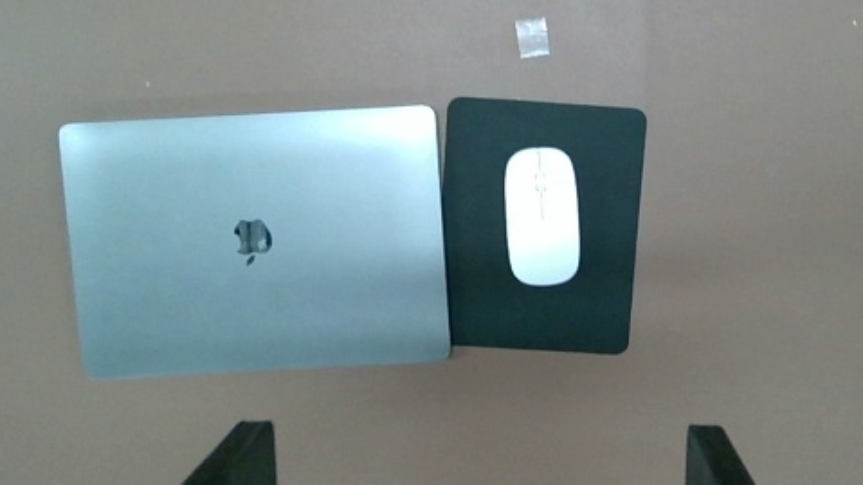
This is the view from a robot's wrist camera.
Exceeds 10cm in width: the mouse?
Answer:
No.
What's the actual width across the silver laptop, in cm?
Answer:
20.6
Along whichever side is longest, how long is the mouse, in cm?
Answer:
11.2
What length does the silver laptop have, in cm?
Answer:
29.9
